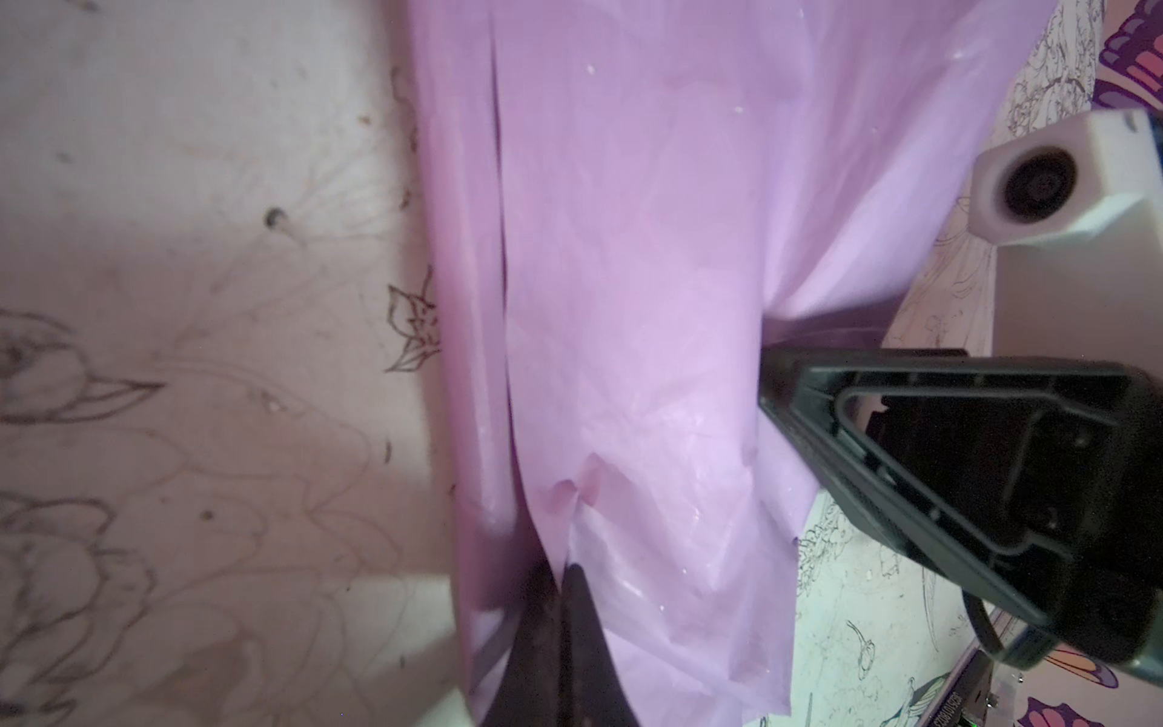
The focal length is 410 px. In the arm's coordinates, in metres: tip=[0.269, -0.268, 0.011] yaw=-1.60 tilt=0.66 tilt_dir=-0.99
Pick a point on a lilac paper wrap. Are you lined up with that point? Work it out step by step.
Lilac paper wrap: pixel (696, 170)
Where the gripper would land if it went straight down: (545, 581)
Gap right in the picture ≈ 0.023 m
Gap up in the picture ≈ 0.087 m
Picture right, in the arm's axes = (cos(yaw), sin(yaw)) = (cos(-1.60), sin(-1.60)) = (-0.029, -1.000)
Picture up, in the arm's axes = (-sin(yaw), cos(yaw)) = (1.000, -0.029)
Move = gap right × picture right + gap up × picture up = 0.023 × (-0.029, -1.000) + 0.087 × (1.000, -0.029) = (0.086, -0.026) m
Target = tip + move = (0.269, -0.268) + (0.086, -0.026) = (0.355, -0.294) m
Distance to move = √(0.086² + (-0.026)²) = 0.090 m
Lined up (within 0.02 m)? 0.090 ≥ 0.02, so no
